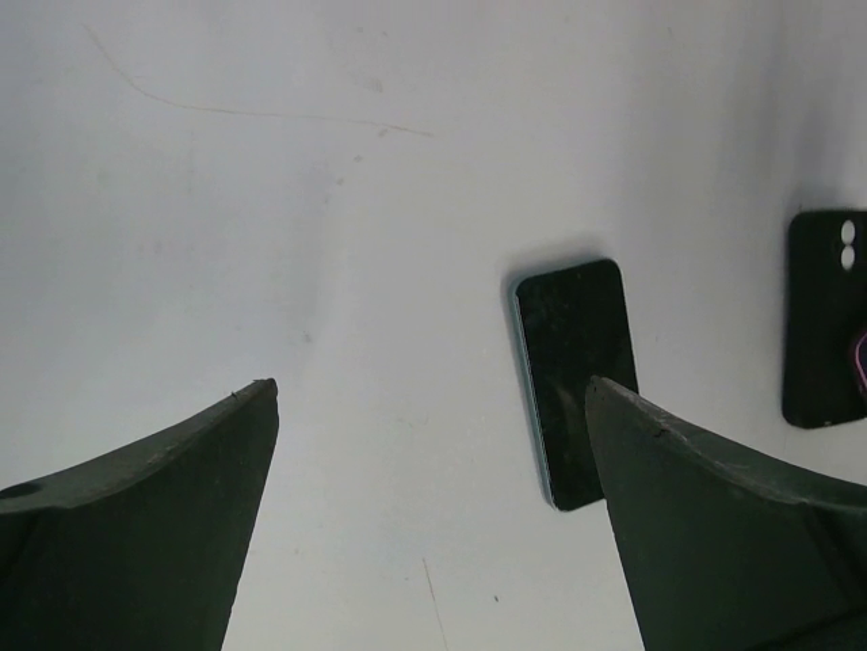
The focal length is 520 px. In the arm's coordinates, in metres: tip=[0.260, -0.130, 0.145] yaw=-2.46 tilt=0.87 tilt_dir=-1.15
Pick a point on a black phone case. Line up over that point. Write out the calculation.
Black phone case: pixel (827, 318)
Spot straight below the gripper: (357, 344)
Gap right in the picture ≈ 0.323 m
Gap up in the picture ≈ 0.007 m
Picture right, in the arm's axes = (cos(yaw), sin(yaw)) = (cos(-2.46), sin(-2.46)) = (-0.777, -0.630)
Picture up, in the arm's axes = (-sin(yaw), cos(yaw)) = (0.630, -0.777)
Move = gap right × picture right + gap up × picture up = 0.323 × (-0.777, -0.630) + 0.007 × (0.630, -0.777) = (-0.247, -0.209) m
Goal = tip + move = (0.260, -0.130) + (-0.247, -0.209) = (0.013, -0.339) m
Distance to move = √((-0.247)² + (-0.209)²) = 0.324 m
Lined up before the move (within 0.02 m)? 0.324 ≥ 0.02, so no
